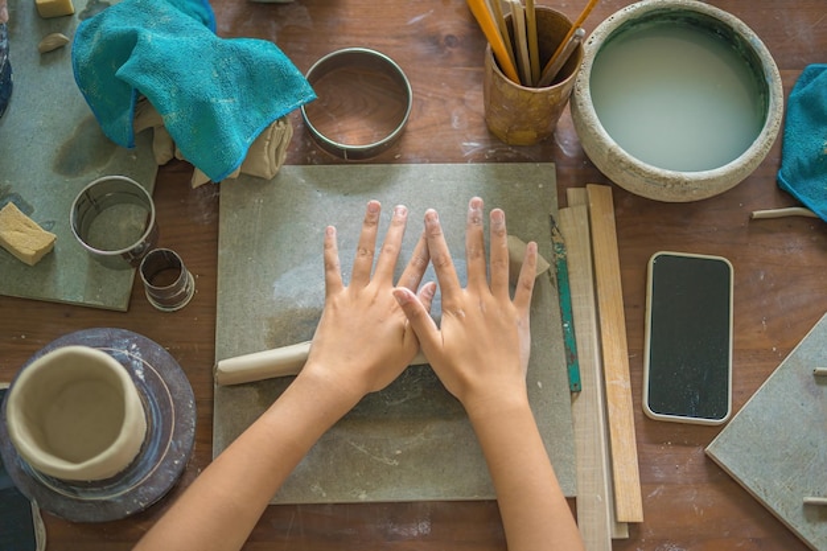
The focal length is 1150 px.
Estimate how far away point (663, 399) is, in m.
1.014
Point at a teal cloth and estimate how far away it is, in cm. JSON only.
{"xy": [806, 140], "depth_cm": 106.7}
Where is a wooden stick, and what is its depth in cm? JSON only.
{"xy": [616, 526], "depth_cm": 98.4}
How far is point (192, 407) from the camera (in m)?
0.976
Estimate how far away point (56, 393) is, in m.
0.895
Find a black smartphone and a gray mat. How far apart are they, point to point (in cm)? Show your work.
Black smartphone: at (688, 338), depth ~ 102.6 cm
Gray mat: at (292, 304), depth ~ 102.2 cm
Gap across the image ~ 35.4 cm
Depth gap = 102.6 - 102.2 = 0.4 cm
Straight-line distance = sqrt(gap across the image**2 + depth gap**2) = sqrt(35.4**2 + 0.4**2) = 35.4 cm
